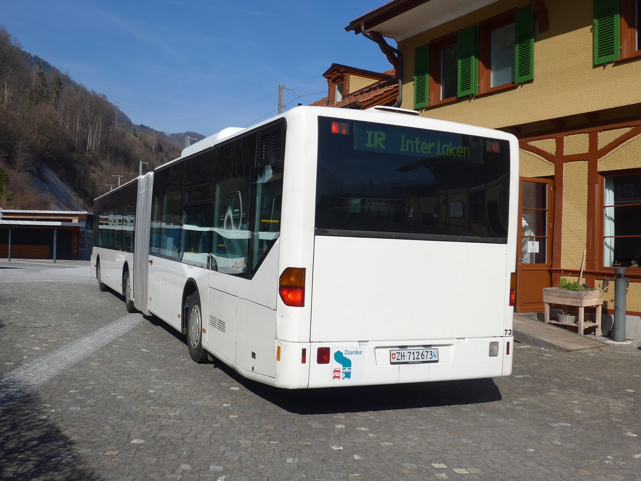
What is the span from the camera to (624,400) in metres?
6.78

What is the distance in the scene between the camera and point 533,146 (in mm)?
13234

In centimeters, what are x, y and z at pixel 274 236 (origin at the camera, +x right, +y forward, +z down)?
(-40, 556, -4)

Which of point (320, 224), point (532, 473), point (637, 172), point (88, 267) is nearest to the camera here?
point (532, 473)

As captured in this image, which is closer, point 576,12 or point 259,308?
point 259,308

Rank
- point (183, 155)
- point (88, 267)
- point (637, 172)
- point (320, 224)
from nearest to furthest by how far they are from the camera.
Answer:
point (320, 224) → point (183, 155) → point (637, 172) → point (88, 267)

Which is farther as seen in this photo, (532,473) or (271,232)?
(271,232)

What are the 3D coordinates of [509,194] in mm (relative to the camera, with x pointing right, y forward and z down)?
(1923, 6406, -465)

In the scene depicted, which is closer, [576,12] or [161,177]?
[161,177]

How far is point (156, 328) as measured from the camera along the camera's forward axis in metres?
11.1

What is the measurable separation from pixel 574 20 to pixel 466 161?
26.6ft

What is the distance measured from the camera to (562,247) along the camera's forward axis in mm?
12570

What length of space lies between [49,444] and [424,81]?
13904mm

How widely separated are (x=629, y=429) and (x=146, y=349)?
6236 millimetres

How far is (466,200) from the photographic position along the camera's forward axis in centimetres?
613

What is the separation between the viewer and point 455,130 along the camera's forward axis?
619cm

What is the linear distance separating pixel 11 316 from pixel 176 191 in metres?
5.35

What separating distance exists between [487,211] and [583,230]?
6.84m

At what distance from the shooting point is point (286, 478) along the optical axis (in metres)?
4.12

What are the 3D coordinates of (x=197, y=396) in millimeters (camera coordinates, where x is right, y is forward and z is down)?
(-1227, 6297, 1564)

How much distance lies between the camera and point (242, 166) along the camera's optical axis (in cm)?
650

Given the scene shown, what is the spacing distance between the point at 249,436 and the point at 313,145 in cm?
247

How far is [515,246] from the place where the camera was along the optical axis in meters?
6.38
